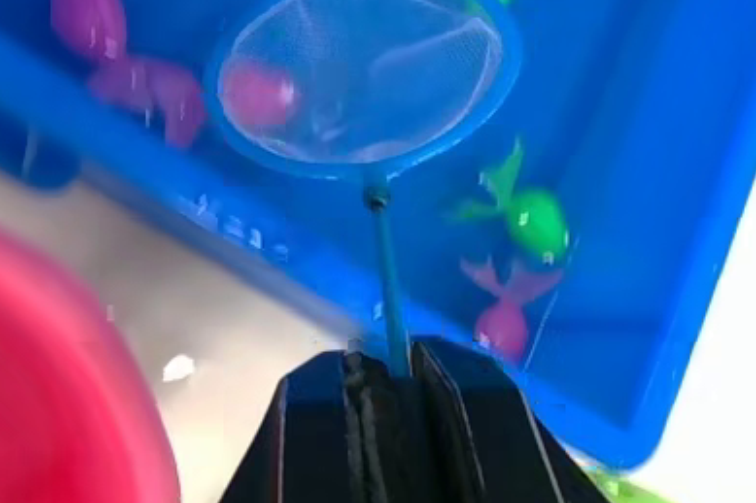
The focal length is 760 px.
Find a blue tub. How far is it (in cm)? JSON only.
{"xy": [665, 14], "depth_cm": 26.4}
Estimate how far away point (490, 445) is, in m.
0.067
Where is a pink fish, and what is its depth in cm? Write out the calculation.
Pixel: (86, 8)
Edge pixels: (51, 8), (123, 8)
Size in the image = 123 − 51 = 72 px
True size ≈ 1.8 cm
Depth = focal length × true size / size in the image = 760 × 1.8 / 72 = 19.0 cm
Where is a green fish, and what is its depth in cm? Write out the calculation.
Pixel: (531, 212)
Edge pixels: (484, 178), (568, 242)
Size in the image = √((568 − 484)² + (242 − 178)²) = 106 px
True size ≈ 3.3 cm
Depth = focal length × true size / size in the image = 760 × 3.3 / 106 = 23.7 cm
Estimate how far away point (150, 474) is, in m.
0.141
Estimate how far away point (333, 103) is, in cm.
17.4
